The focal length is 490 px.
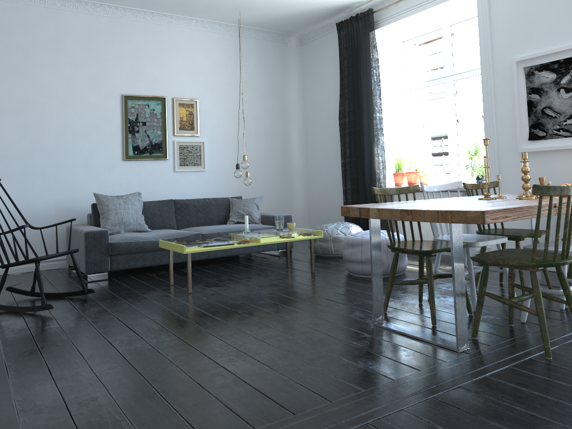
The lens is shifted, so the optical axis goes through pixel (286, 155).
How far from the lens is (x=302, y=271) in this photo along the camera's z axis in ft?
15.8

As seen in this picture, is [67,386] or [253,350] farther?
[253,350]

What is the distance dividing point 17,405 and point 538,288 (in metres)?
2.40

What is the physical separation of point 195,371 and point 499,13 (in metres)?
4.27

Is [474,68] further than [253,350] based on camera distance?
Yes

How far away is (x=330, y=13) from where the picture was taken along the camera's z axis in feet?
21.6

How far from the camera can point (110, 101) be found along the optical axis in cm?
599

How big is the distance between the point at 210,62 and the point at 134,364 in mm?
4898

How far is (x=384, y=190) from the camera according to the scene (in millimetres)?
3356

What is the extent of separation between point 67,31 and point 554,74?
5191 mm

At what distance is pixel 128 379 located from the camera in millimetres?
2260

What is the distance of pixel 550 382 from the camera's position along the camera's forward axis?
2.06 m

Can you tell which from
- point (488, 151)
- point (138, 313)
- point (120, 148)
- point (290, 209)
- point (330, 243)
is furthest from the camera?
point (290, 209)

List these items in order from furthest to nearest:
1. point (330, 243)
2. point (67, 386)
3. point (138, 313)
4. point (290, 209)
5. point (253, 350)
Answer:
point (290, 209)
point (330, 243)
point (138, 313)
point (253, 350)
point (67, 386)

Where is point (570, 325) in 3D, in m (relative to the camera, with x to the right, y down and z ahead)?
(1.62, 0.96, 2.80)

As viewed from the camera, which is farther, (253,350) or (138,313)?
(138,313)

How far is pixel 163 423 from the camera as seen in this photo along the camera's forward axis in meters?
1.83

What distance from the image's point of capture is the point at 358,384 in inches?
83.1

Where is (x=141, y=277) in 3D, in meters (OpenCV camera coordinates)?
(-1.40, 1.19, 4.78)

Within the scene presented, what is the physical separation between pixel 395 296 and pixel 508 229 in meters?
1.05

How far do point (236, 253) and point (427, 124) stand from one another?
112 inches

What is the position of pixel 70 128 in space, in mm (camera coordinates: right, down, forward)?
(-2503, -315, 5718)

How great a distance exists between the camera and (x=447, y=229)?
3679 millimetres
